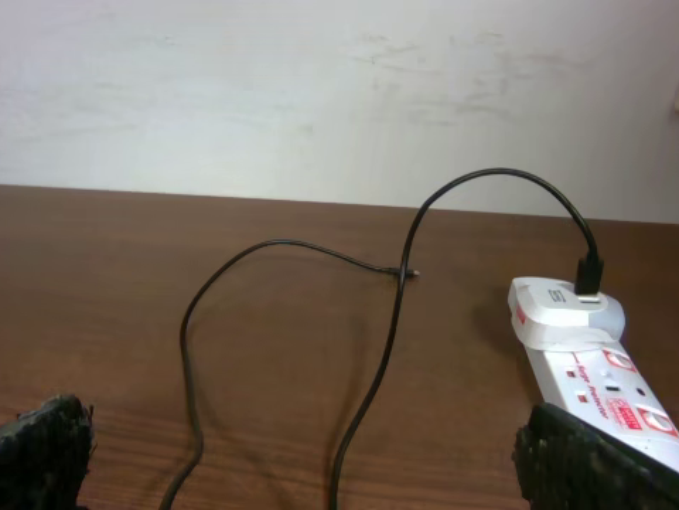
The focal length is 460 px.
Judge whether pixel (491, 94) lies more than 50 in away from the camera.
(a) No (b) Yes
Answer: a
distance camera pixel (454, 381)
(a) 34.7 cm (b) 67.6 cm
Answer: a
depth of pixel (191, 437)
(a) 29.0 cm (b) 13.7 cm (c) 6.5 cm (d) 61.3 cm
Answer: a
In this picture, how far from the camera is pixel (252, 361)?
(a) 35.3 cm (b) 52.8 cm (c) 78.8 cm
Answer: a
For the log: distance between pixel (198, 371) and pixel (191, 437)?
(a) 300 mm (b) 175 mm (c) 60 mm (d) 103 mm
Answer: c
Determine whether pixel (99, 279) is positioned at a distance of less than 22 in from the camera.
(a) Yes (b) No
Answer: a
